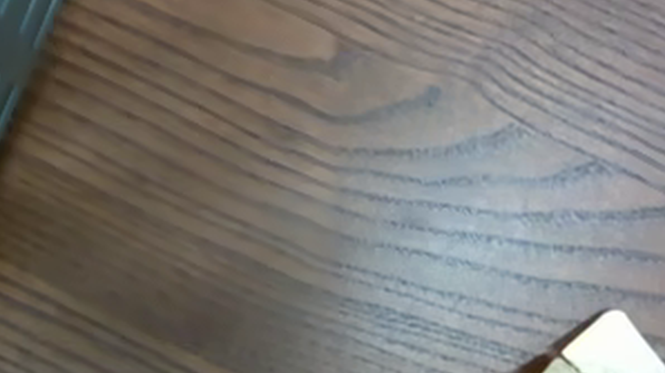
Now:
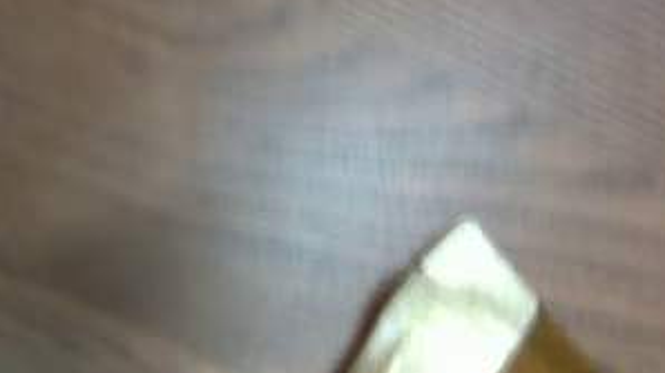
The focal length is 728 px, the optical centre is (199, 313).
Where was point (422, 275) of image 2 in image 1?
[565, 362]
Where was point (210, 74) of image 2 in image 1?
[359, 152]
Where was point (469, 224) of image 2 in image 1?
[617, 313]
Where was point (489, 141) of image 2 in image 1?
[643, 229]
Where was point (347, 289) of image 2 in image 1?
[483, 369]
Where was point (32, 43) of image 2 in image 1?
[191, 117]
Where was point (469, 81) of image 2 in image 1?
[624, 168]
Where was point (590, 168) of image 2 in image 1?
out of view
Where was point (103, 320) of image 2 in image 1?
out of view
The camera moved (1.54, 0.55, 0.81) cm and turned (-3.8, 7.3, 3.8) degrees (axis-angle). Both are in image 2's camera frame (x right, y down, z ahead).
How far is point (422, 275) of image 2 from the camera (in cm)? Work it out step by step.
Same point in image 1: (565, 362)
Lens distortion: small
Without the rotation = (565, 362) rotated by (3.8, -7.3, -3.8) degrees = (456, 292)
Parallax in x = 456 − 422 = 34 px
Pixels from centre = 456 − 199 = 257 px
Depth = (focal length × move right − pixels from centre × move ahead) ÷ parallax = (728 × 1.54 − 257 × 0.81) ÷ 34 = (1121.12 − 208.17) ÷ 34 = 912.95 ÷ 34 = 26.9 cm
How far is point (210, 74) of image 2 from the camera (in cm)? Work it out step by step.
Same point in image 1: (359, 152)
Lens distortion: small
Without the rotation = (359, 152) rotated by (3.8, -7.3, -3.8) degrees = (253, 97)
Parallax in x = 253 − 210 = 43 px
Pixels from centre = 253 − 199 = 54 px
Depth = (focal length × move right − pixels from centre × move ahead) ÷ parallax = (728 × 1.54 − 54 × 0.81) ÷ 43 = (1121.12 − 43.74) ÷ 43 = 1077.38 ÷ 43 = 25.1 cm
